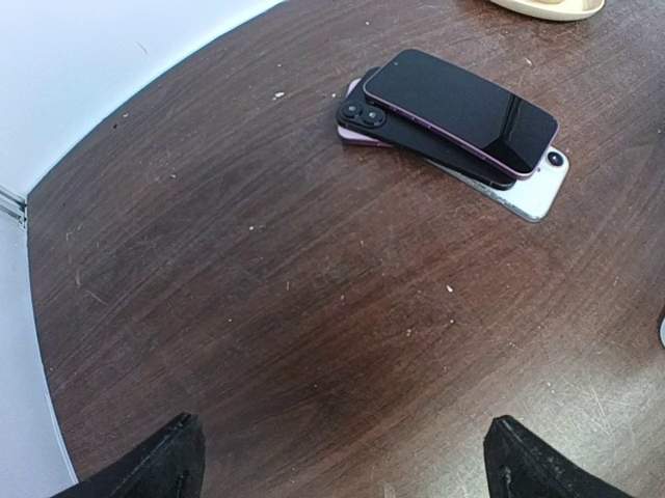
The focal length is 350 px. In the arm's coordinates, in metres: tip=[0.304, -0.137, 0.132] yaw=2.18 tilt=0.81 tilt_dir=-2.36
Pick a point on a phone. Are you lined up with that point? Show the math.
Phone: pixel (459, 109)
Spot straight below the gripper: (379, 413)
Gap right in the image ≈ 0.070 m
Gap up in the image ≈ 0.205 m
Image right, in the arm's axes = (cos(yaw), sin(yaw)) = (cos(2.18), sin(2.18)) = (-0.572, 0.820)
Image up, in the arm's axes = (-sin(yaw), cos(yaw)) = (-0.820, -0.572)
Move = gap right × image right + gap up × image up = 0.070 × (-0.572, 0.820) + 0.205 × (-0.820, -0.572) = (-0.208, -0.060) m
New position = tip + move = (0.304, -0.137) + (-0.208, -0.060) = (0.096, -0.197) m
Length of the move = √((-0.208)² + (-0.060)²) = 0.216 m
Lined up (within 0.02 m)? 0.216 ≥ 0.02, so no
